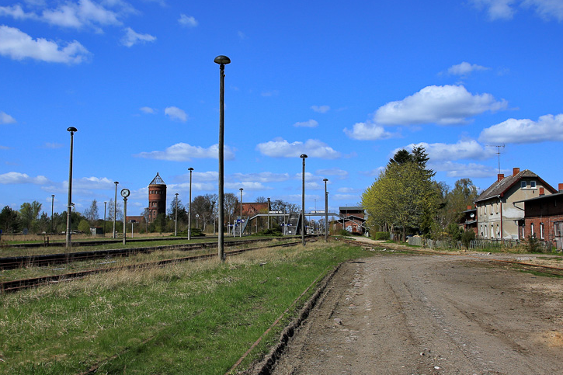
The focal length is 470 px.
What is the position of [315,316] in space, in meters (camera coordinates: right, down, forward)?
(0.79, 3.03, 10.93)

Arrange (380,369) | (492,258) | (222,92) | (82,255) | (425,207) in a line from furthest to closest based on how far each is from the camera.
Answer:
(425,207) > (492,258) > (82,255) > (222,92) > (380,369)

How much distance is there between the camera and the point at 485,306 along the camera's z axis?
12.3 meters

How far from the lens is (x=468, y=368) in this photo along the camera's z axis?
6.65 metres

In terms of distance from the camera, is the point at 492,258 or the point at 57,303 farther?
the point at 492,258

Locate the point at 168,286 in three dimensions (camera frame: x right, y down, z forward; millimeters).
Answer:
(-3381, 2946, 13697)

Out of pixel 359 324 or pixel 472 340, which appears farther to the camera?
pixel 359 324

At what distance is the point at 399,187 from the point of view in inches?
2485

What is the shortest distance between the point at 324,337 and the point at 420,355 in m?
2.05

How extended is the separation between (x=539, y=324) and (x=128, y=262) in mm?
16432

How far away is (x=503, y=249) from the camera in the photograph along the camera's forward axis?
40.8 m

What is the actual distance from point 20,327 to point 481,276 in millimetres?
18284

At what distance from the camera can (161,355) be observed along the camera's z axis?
6.82 m

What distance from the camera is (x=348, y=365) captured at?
22.9 ft

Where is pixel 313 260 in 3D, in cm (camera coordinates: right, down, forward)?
(180, 421, 2671)

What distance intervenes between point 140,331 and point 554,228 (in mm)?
42438

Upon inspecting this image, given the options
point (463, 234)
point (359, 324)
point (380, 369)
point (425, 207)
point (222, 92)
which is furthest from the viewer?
point (425, 207)

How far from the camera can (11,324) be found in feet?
25.6

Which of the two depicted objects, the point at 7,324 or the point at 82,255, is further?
the point at 82,255

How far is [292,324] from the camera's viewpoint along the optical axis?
9.53 m

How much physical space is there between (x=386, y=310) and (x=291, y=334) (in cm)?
364

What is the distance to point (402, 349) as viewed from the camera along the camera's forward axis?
7.74 m

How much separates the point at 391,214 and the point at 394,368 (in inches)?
2360
